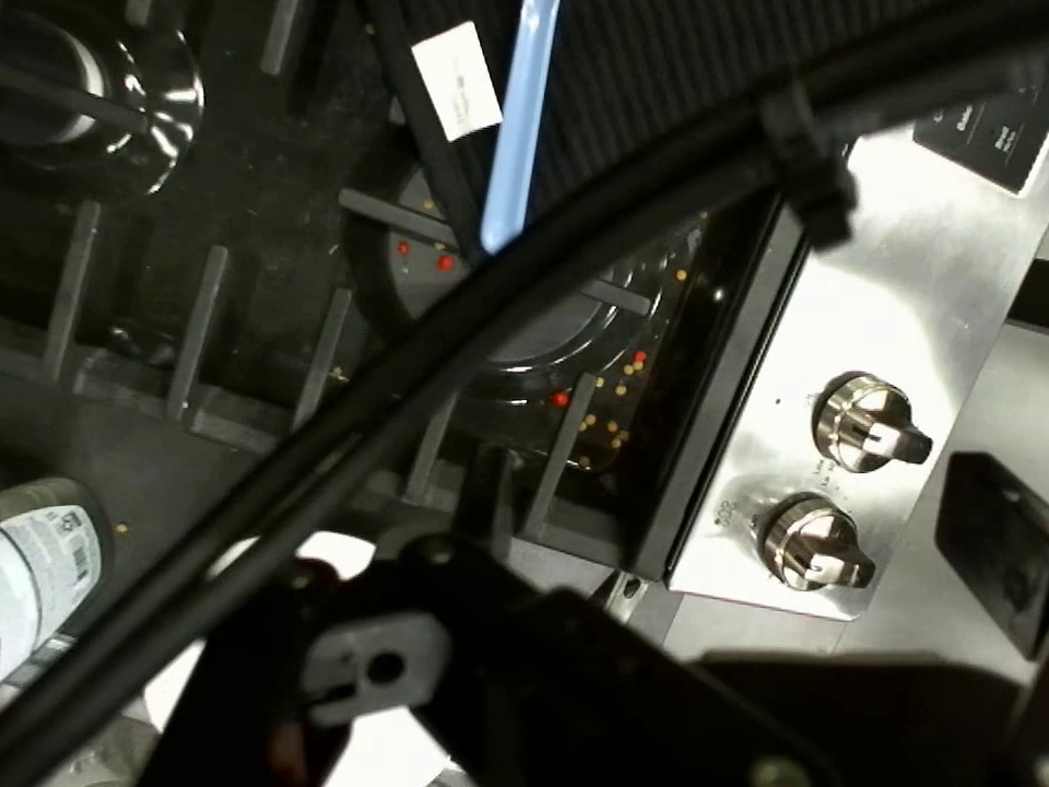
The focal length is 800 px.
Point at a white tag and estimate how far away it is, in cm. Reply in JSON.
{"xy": [448, 56], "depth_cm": 33.2}
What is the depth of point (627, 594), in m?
0.532
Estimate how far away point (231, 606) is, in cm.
9.8
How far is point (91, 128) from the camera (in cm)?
38.1
